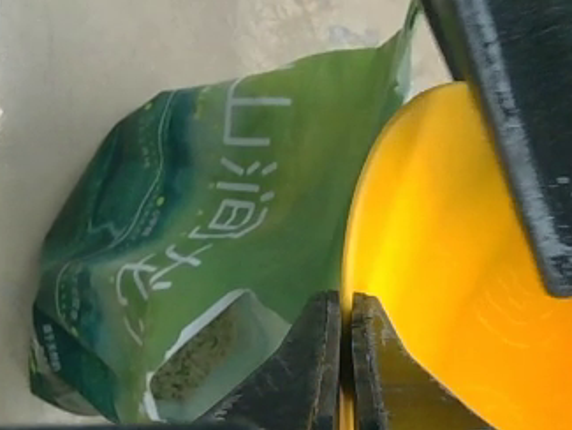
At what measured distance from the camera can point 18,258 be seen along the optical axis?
1.464ft

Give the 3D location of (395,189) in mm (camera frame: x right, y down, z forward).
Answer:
(23, -5, 146)

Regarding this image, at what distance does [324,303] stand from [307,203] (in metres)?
0.149

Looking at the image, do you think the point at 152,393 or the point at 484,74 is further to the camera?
the point at 152,393

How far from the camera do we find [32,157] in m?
0.456

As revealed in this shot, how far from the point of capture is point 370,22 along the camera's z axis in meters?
0.609

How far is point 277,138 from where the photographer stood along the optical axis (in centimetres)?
30.7

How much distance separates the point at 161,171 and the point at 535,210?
0.283 meters

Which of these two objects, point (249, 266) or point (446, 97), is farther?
point (249, 266)

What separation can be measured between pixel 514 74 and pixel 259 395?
0.173ft

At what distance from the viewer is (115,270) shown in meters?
0.307

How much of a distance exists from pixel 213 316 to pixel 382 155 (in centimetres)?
12.9

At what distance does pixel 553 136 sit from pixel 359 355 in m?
0.042

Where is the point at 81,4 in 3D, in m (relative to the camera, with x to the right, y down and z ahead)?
(-0.136, -0.141, 0.480)

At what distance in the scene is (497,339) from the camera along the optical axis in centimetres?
16.8

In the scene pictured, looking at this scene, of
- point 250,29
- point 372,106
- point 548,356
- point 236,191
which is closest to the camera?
point 548,356

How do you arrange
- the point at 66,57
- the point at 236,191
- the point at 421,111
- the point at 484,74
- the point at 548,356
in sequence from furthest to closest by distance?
1. the point at 66,57
2. the point at 236,191
3. the point at 548,356
4. the point at 421,111
5. the point at 484,74

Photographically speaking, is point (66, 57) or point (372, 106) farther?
point (66, 57)

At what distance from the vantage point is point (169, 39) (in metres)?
0.510

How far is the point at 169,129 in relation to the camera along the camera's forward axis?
1.173 ft

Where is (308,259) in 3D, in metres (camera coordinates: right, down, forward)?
(0.008, 0.015, 0.236)

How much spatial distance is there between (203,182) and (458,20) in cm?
26.7

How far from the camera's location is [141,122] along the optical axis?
375 mm
